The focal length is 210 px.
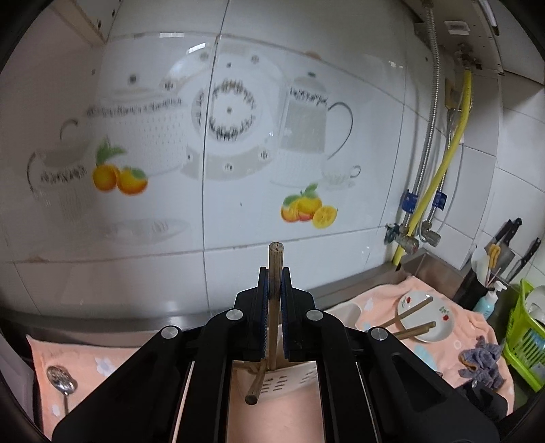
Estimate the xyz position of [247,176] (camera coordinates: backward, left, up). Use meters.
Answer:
(-0.233, 0.031, 0.050)

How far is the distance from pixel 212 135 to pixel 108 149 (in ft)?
0.367

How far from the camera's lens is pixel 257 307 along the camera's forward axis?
8.5cm

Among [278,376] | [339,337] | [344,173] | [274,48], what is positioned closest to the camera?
[339,337]

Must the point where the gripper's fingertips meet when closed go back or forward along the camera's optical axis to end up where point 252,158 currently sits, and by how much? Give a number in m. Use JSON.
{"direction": "forward", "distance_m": 0.096}

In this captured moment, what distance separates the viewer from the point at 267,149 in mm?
229

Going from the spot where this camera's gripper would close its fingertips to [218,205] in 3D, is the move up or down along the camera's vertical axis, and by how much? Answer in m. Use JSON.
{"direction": "up", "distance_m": 0.051}

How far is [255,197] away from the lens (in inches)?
9.77

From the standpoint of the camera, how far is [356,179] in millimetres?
309

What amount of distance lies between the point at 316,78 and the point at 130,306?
15.42 inches

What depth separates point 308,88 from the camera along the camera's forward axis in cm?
21.5

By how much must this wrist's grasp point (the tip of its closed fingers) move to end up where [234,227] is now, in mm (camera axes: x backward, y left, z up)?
(-122, 49, 26)

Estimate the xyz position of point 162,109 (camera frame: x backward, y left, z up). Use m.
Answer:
(-0.162, 0.109, 0.108)

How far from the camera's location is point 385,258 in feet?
1.520

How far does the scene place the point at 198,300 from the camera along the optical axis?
27.4 centimetres

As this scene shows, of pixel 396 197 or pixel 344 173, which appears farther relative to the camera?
pixel 396 197

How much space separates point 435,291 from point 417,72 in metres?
0.584

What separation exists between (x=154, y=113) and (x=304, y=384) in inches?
16.16

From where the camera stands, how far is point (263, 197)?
253 millimetres

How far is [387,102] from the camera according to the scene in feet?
0.896

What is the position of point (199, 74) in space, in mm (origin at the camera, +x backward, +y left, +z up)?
(-162, 75, 145)

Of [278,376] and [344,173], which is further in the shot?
[344,173]

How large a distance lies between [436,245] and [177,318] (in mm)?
577

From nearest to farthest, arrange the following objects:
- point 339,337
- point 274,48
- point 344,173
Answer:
point 339,337, point 274,48, point 344,173

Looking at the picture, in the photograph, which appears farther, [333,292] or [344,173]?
[333,292]

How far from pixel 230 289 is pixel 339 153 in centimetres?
25.0

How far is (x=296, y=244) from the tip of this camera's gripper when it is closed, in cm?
18.1
